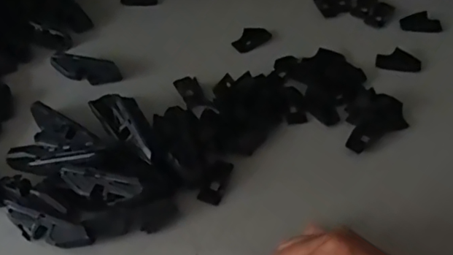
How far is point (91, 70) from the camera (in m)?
0.51
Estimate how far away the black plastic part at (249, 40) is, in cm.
54.4
